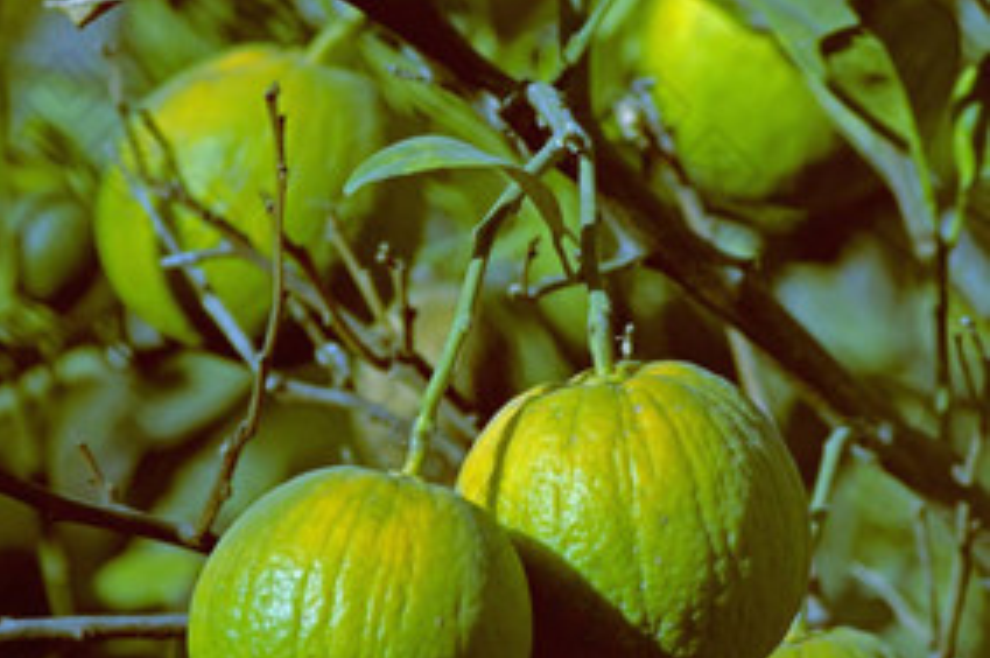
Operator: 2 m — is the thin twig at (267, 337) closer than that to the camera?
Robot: yes
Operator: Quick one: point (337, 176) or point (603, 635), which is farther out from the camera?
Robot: point (337, 176)
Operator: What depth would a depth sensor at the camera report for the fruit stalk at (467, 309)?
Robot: 0.558 m
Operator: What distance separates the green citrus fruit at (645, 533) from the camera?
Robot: 0.551 m
